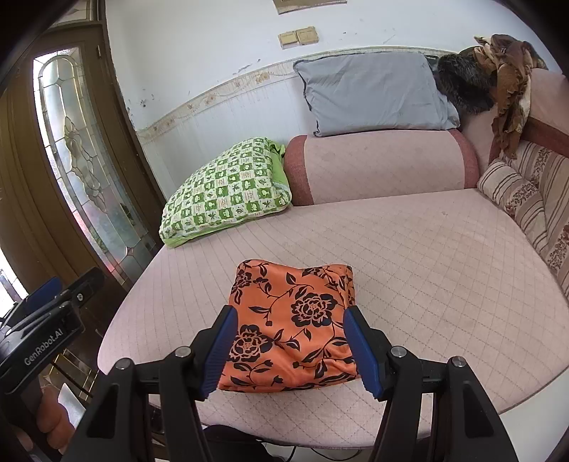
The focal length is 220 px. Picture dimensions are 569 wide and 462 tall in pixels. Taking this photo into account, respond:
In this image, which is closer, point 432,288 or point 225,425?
point 225,425

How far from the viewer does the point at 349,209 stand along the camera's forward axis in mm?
681

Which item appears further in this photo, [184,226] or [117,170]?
[117,170]

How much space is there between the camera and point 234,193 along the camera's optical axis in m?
0.708

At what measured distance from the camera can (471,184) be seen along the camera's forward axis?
1.969 ft

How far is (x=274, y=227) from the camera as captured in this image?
2.324 ft

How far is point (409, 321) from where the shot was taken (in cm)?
32.8

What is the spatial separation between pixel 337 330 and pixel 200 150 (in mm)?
1179

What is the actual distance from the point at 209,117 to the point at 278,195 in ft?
2.224

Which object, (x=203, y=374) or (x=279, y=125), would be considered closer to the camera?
(x=203, y=374)

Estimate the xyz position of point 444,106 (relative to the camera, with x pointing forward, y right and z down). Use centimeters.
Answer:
(59.3, 65.6, -59.6)

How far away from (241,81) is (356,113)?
56.8 cm

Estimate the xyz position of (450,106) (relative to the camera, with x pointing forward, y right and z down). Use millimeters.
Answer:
(589, 697, -613)

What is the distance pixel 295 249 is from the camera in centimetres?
58.8

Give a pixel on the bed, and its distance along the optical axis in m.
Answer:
(445, 270), 0.386 m

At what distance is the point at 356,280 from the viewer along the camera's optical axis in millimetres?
443

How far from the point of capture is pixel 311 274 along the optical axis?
394mm

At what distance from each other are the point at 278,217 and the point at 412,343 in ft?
1.905
